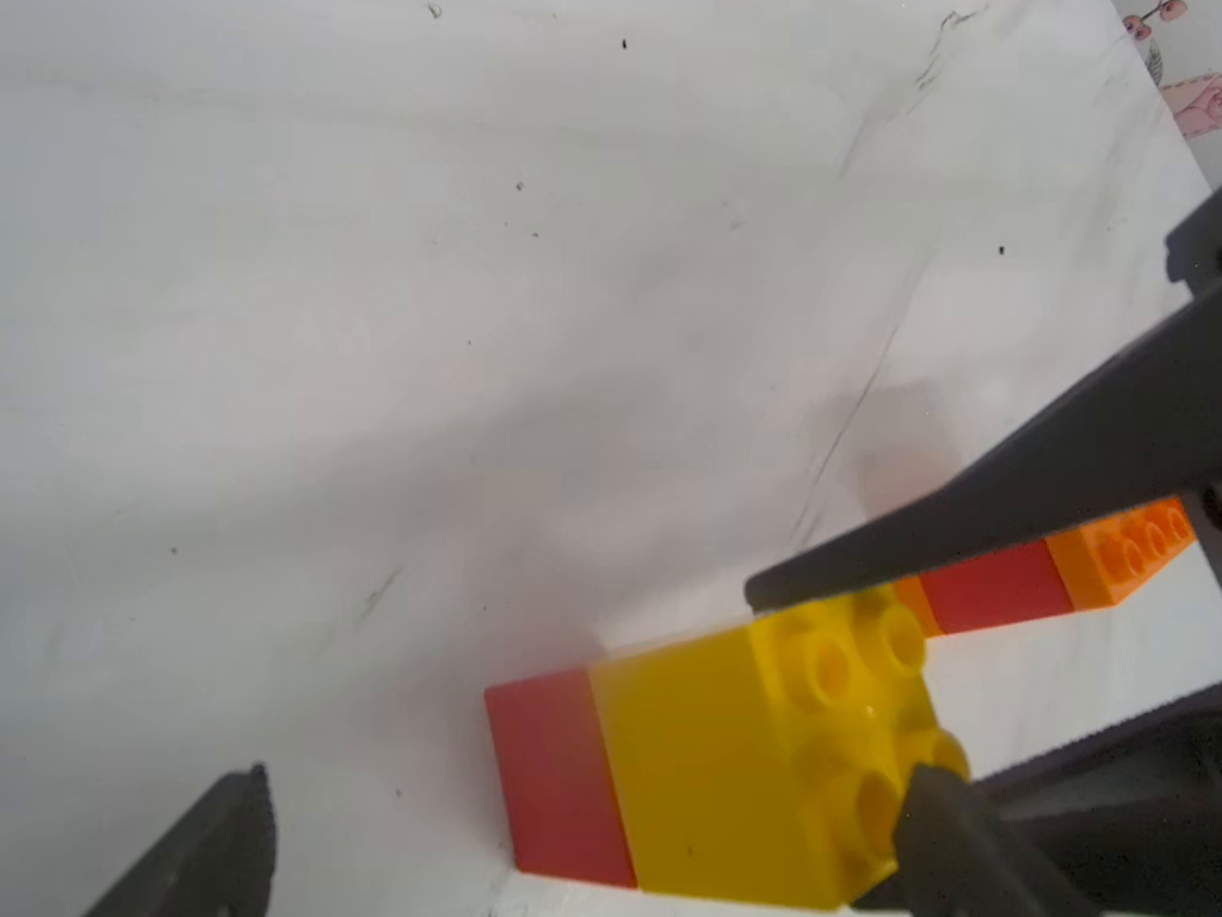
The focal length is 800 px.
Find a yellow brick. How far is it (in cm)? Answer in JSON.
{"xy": [770, 728], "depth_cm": 9.6}
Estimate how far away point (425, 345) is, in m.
0.180
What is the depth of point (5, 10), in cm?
15.6
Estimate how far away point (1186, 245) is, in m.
0.127
